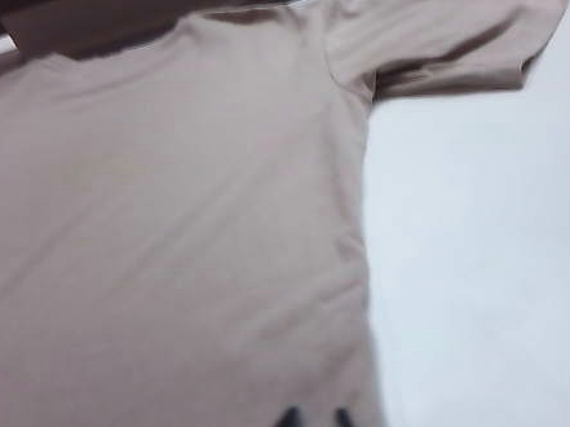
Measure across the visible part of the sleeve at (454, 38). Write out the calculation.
Physical span ≈ 20.0 cm
Edges: (326, 51), (554, 28)
Span in the image = √((554 - 326)² + (51 - 28)²) = 229 px
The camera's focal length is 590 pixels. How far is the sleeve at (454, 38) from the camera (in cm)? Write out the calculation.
Depth = focal length × physical span / span in the image = 590 × 20.0 / 229 = 51.5 cm
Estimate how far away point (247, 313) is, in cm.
32.8
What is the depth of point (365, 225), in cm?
35.8
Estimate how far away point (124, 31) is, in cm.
74.1
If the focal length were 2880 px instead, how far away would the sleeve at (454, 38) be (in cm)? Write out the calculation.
Depth = focal length × physical span / span in the image = 2880 × 20.0 / 229 = 251.5 cm
